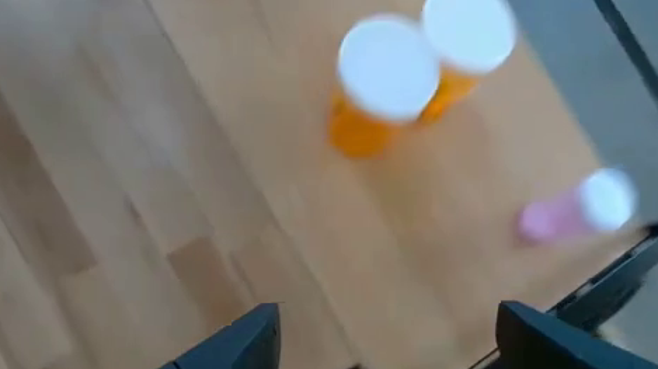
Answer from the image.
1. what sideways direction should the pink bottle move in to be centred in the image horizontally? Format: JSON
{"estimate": "left"}
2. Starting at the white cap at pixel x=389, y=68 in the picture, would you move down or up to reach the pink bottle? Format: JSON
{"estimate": "down"}
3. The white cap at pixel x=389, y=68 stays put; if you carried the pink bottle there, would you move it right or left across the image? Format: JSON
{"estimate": "left"}
